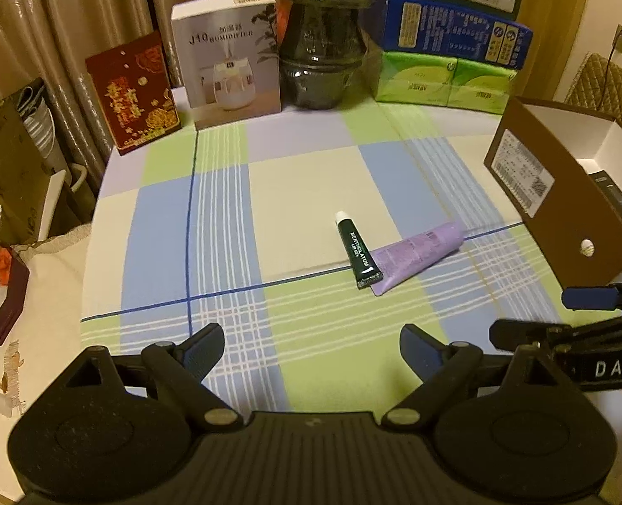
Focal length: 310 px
(1) I'm wondering how far the spot at (x=429, y=80) is from the blue box at (x=456, y=29). I need it in cm. Tell me briefly.
Solution: 9.8 centimetres or so.
(2) I'm wondering how far the spot at (x=339, y=48) is from the spot at (x=487, y=250). I need it in cm. Tell me briefly.
Solution: 30.7 centimetres or so.
(3) I'm wondering how far the spot at (x=295, y=111) is from the spot at (x=219, y=385). I need it in cm. Tell me briefly.
Solution: 37.6 centimetres or so.
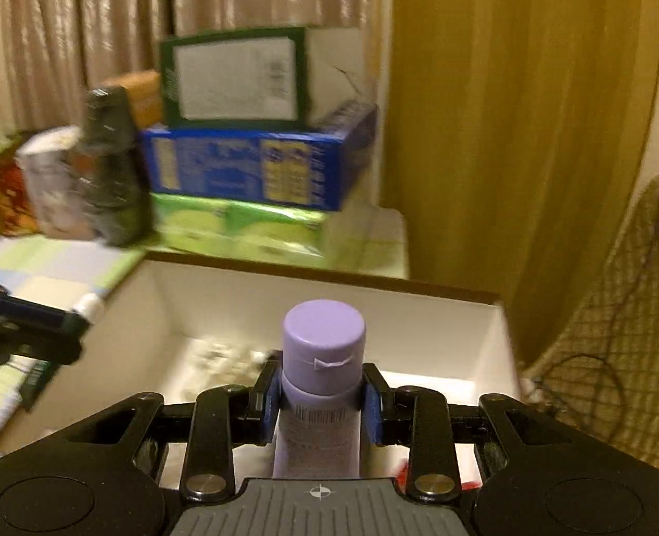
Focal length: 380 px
(4) I'm wondering how far the spot at (x=554, y=471) is from the spot at (x=427, y=61). I need it in cm. Tell me briefly.
Solution: 57.4 centimetres or so.
(5) I'm wondering how far the purple tube at (x=321, y=387) is from the spot at (x=571, y=64). I need it in cm. Tell me briefly.
Solution: 63.1 centimetres or so.
(6) I'm wondering how far the spot at (x=288, y=411) is from the spot at (x=251, y=124). I need it in cm. Tell me briefly.
Solution: 36.1 centimetres or so.
